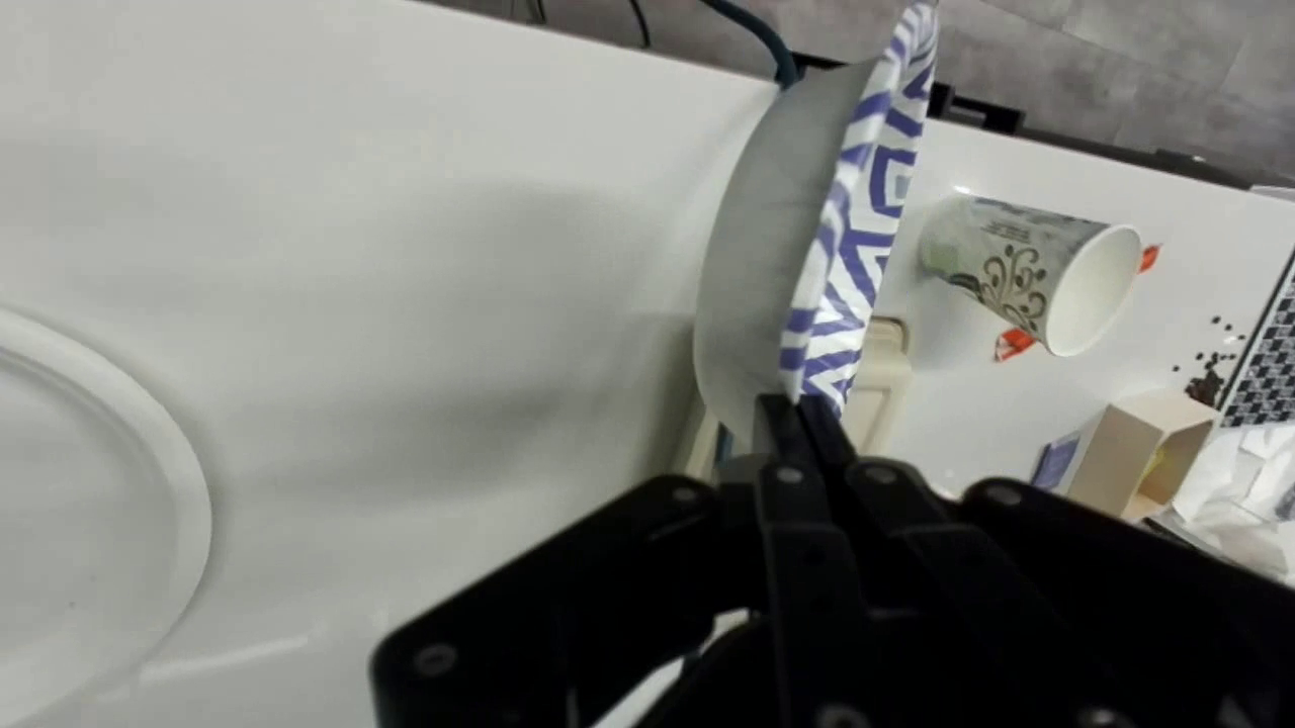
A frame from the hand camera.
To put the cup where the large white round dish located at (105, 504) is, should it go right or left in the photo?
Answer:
left
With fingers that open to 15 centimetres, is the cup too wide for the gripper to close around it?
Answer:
no
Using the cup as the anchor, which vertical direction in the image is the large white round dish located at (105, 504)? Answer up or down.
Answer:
down
